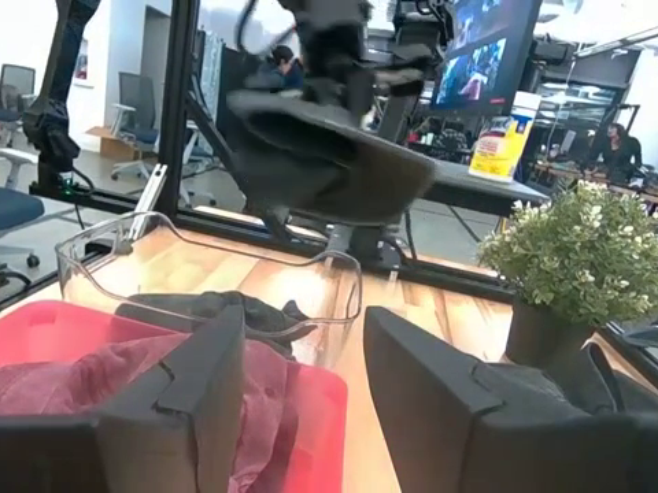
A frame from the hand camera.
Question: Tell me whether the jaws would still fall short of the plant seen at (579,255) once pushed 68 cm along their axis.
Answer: No

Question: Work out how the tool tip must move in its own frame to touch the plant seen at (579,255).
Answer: Move 30.2 cm to the right, 10.4 cm down and 31.2 cm forward.

